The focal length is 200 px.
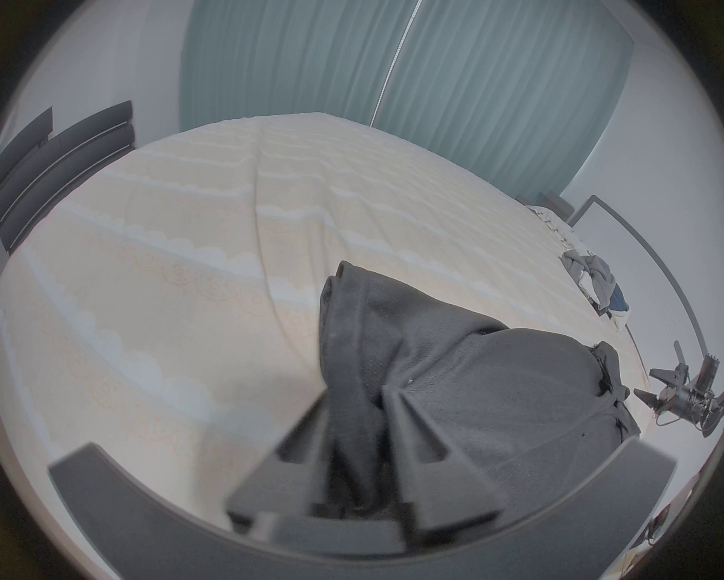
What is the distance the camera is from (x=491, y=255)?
0.240 meters

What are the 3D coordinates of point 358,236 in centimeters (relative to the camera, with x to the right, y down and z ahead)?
(-0.2, -4.5, 16.2)

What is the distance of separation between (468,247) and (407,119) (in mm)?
1322

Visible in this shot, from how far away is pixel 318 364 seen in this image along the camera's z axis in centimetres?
8.7

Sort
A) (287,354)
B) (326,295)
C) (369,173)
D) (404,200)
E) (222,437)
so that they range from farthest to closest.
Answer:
(369,173) → (404,200) → (326,295) → (287,354) → (222,437)

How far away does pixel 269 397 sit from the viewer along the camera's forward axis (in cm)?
6.9

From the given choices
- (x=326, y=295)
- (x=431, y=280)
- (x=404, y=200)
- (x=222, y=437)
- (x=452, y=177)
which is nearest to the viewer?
(x=222, y=437)

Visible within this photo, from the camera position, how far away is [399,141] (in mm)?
783

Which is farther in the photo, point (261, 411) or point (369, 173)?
point (369, 173)

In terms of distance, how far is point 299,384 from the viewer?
77 millimetres

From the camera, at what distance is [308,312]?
0.103 metres

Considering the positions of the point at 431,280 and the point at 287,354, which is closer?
the point at 287,354

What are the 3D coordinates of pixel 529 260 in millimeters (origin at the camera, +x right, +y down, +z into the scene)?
(325, -58, 302)

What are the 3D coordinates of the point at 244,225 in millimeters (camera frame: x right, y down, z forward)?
(-85, -48, 127)

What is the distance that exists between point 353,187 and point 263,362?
8.54 inches

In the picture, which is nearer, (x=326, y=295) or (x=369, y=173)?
(x=326, y=295)

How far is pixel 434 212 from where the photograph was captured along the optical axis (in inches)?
10.30

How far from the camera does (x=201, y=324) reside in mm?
78

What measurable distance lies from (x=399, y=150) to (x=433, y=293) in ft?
2.026

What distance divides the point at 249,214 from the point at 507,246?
0.387 metres

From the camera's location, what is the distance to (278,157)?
0.230m

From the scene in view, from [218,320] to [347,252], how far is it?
3.78 inches

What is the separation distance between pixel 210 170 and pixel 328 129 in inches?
18.63
